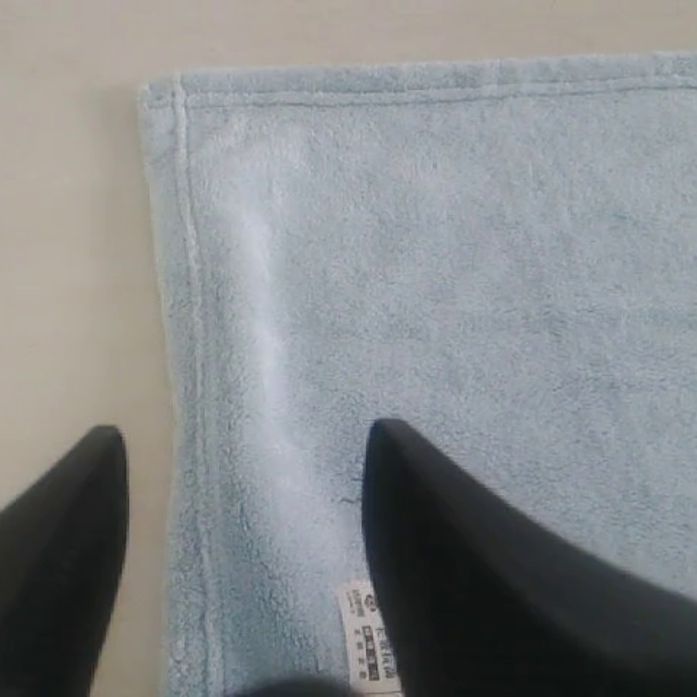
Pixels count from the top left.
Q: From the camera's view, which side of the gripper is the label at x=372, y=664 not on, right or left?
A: left
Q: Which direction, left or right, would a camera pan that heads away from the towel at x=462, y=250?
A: left
